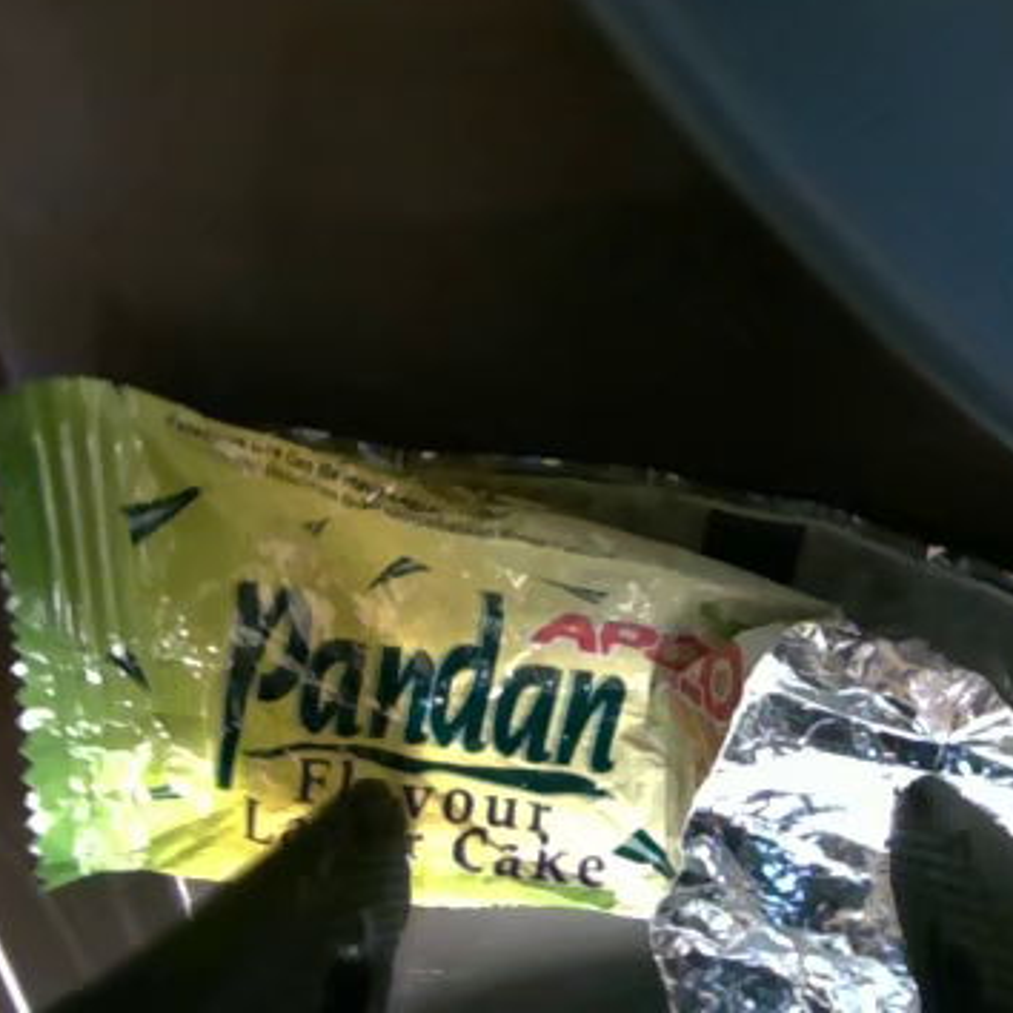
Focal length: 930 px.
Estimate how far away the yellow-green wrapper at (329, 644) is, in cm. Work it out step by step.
Actual size ≈ 6.7 cm
Endpoints: (12, 628), (744, 667)
Size in pixels = √((744 - 12)² + (667 - 628)²) = 733 px
Distance = focal length × actual size / size in pixels = 930 × 6.7 / 733 = 8.5 cm
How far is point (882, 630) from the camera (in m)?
0.081
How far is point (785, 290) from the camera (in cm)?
8.8
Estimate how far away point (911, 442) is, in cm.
9.3
